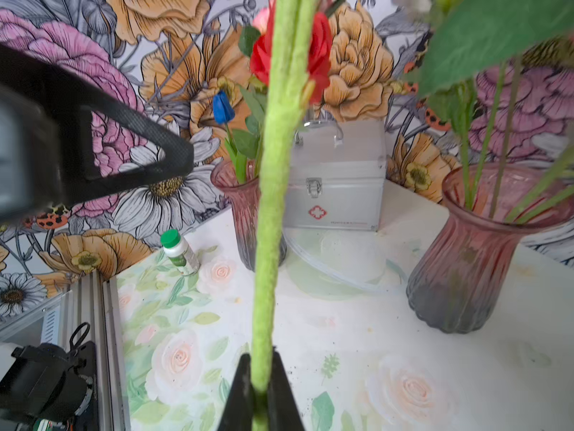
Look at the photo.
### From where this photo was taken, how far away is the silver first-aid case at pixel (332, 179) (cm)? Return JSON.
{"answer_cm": 47.9}

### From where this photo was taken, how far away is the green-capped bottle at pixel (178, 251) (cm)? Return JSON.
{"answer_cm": 47.8}

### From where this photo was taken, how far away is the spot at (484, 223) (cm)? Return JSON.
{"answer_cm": 25.7}

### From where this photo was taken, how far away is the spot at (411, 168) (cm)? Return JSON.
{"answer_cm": 59.2}

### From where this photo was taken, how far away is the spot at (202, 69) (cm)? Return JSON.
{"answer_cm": 54.9}

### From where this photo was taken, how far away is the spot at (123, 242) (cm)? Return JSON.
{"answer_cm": 59.8}

